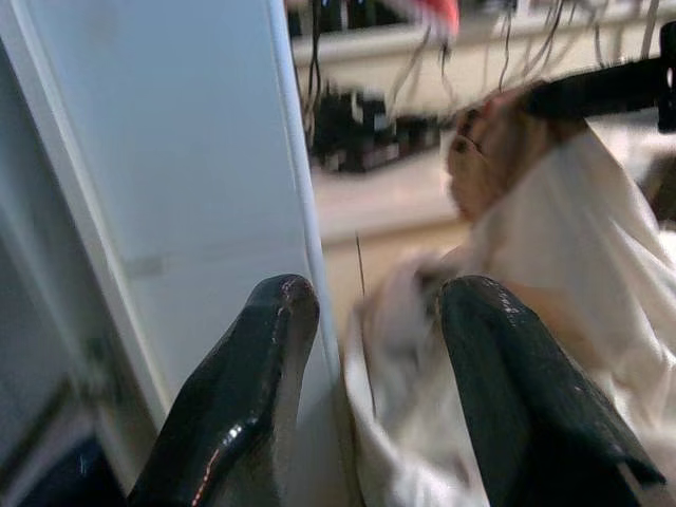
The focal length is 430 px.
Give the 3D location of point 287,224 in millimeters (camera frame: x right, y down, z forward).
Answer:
(-39, -20, 312)

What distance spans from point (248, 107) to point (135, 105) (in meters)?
0.066

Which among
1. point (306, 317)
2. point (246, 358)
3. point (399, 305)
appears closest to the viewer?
point (246, 358)

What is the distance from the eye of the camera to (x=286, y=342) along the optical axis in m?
0.072

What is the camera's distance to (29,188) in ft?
0.834

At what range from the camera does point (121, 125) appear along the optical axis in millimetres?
256

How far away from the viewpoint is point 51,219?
265 millimetres

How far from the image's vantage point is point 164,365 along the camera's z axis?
0.333 metres

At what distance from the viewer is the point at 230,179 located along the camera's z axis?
11.29 inches

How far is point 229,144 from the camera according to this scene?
277 millimetres

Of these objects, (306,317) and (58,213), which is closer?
(306,317)

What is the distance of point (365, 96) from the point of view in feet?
3.058

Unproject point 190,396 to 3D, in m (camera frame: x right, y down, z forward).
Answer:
(-0.022, 0.021, 0.062)

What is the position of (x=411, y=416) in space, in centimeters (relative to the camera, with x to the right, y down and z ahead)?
(4.9, 11.6, 30.2)

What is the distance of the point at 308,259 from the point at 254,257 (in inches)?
1.65

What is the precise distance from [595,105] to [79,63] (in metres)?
0.305

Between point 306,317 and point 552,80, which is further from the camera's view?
point 552,80

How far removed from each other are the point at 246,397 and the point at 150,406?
330 mm

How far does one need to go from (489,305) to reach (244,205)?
9.48 inches

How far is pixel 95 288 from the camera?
0.291 m

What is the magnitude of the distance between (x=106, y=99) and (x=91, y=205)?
6.6 centimetres

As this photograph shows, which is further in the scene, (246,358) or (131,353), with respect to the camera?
(131,353)

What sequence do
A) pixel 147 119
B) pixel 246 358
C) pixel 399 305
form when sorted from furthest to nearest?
pixel 399 305
pixel 147 119
pixel 246 358
